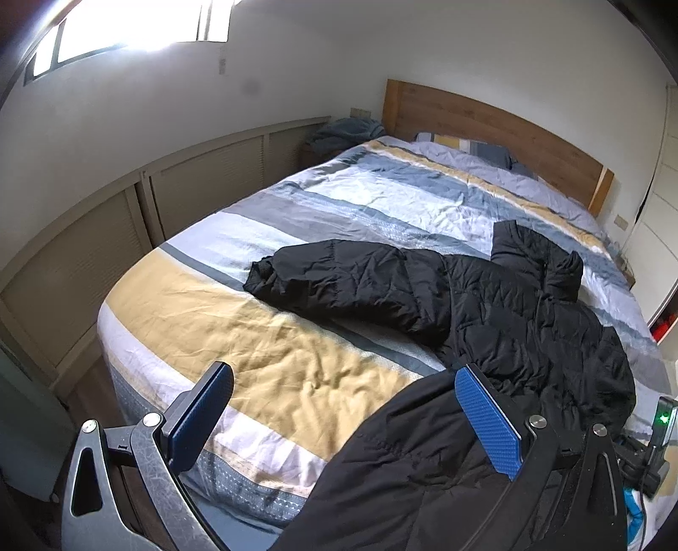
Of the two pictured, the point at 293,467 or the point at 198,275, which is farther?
the point at 198,275

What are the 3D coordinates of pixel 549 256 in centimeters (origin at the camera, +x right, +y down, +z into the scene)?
(61.1, -9.6, 59.7)

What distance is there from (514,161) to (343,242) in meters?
1.665

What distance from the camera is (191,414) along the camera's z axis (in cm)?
7.0

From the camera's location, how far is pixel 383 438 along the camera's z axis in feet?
0.824

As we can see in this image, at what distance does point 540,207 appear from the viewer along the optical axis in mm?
1122

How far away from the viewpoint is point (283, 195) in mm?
721

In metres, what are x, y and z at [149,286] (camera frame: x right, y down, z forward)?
(-0.375, -0.004, 0.403)

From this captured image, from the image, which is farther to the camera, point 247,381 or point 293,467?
point 247,381

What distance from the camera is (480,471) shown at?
20.8cm

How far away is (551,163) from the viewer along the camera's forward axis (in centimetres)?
123.3

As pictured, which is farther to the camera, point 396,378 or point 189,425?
point 396,378

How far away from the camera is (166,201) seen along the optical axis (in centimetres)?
91.3

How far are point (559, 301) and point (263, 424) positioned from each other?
64.9 centimetres

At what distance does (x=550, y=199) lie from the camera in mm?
1142

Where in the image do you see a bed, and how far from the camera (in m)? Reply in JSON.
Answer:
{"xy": [254, 331], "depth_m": 0.380}

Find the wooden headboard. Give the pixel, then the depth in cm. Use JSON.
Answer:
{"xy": [487, 123], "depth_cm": 131.4}

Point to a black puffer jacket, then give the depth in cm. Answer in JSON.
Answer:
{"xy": [487, 297], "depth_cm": 45.4}

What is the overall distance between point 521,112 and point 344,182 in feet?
4.916

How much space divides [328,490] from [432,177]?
119.6 centimetres
